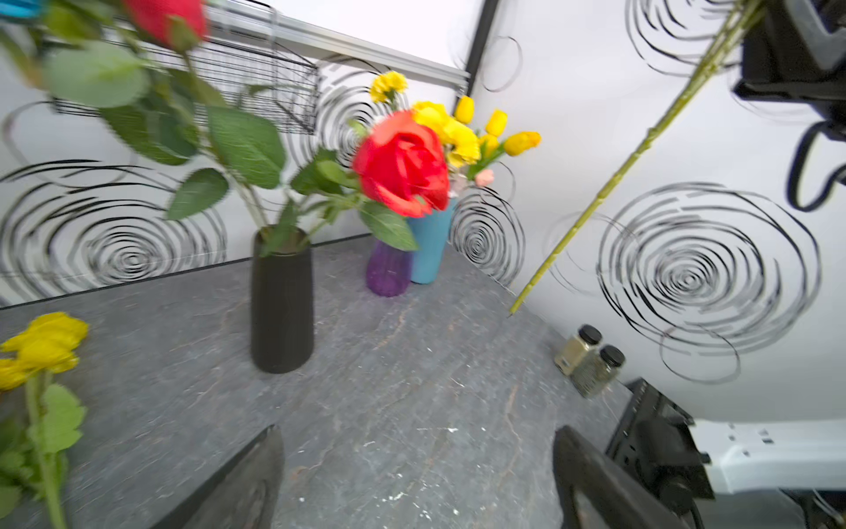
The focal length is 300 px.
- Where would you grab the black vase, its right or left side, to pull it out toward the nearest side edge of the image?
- left
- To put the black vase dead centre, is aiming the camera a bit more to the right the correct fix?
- no
